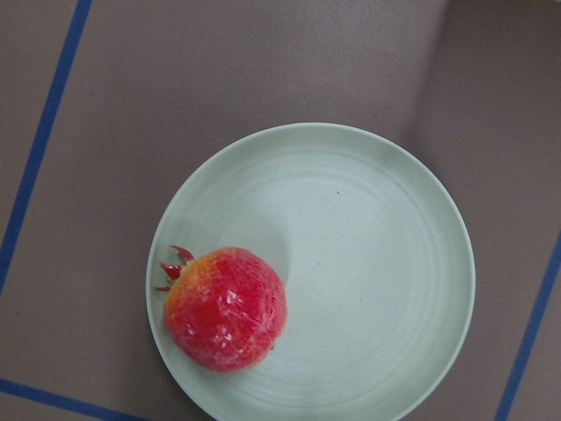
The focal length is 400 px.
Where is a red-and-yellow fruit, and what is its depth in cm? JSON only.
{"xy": [224, 307], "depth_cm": 23.6}
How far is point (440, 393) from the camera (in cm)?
31.9
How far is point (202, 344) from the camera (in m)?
0.237
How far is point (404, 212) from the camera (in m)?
0.303
